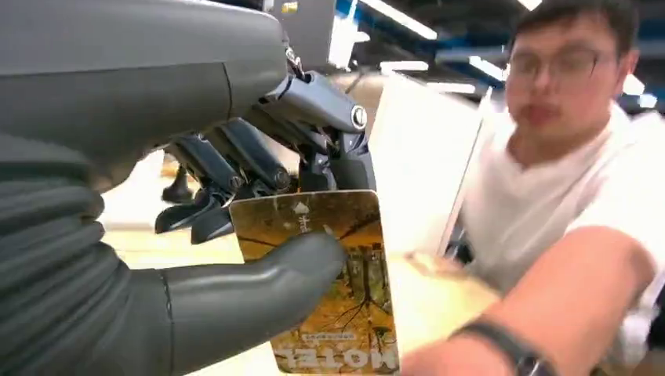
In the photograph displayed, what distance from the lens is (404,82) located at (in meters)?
0.43

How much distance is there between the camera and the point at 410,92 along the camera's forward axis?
0.44 m
